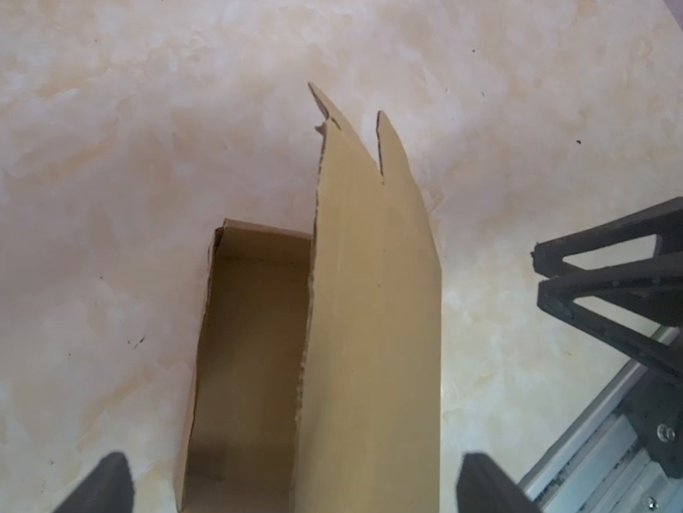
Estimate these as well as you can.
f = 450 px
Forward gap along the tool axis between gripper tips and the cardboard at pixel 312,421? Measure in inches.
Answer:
0.6 in
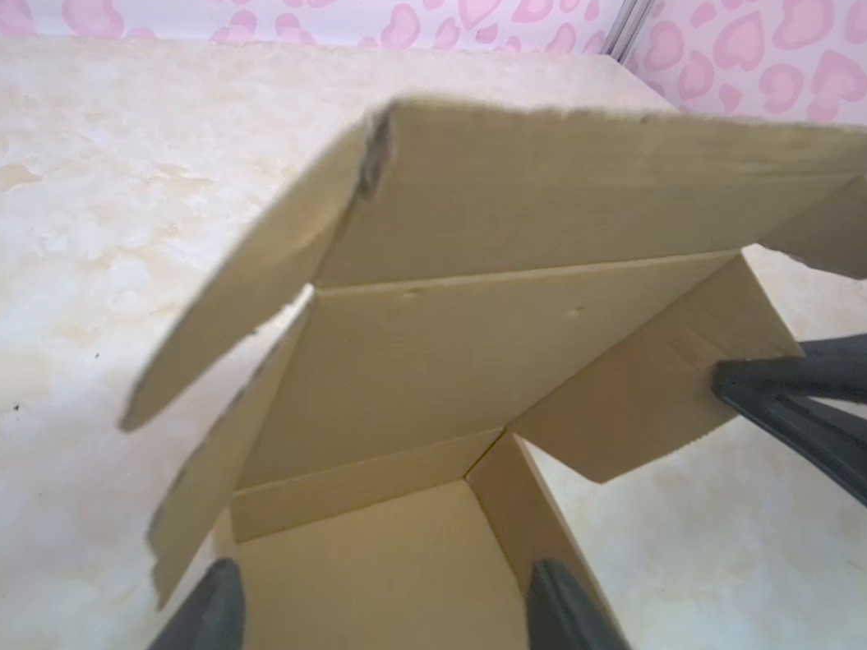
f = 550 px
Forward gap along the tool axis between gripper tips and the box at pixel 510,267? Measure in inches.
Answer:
2.1 in
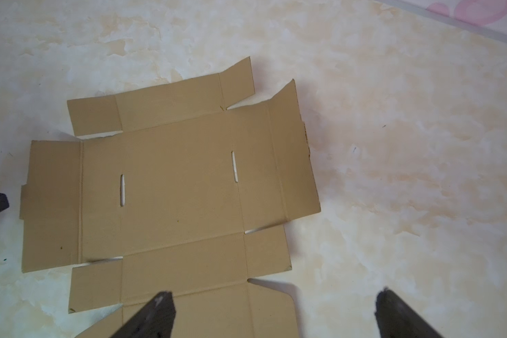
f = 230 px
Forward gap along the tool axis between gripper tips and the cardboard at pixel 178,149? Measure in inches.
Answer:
8.7 in
